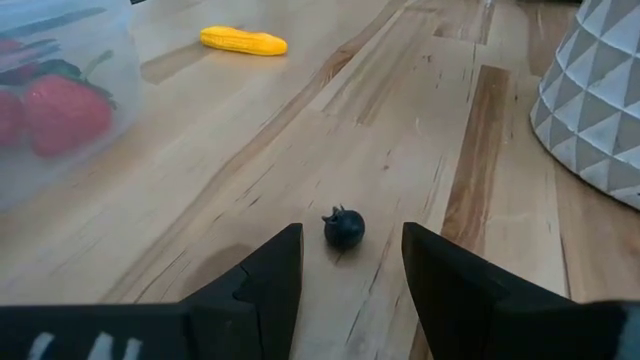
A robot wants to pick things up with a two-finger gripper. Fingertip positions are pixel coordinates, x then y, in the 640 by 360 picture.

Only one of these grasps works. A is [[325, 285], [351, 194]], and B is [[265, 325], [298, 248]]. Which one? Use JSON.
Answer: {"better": "A", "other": "misses"}

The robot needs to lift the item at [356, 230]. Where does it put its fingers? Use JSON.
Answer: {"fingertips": [[328, 273], [351, 202]]}

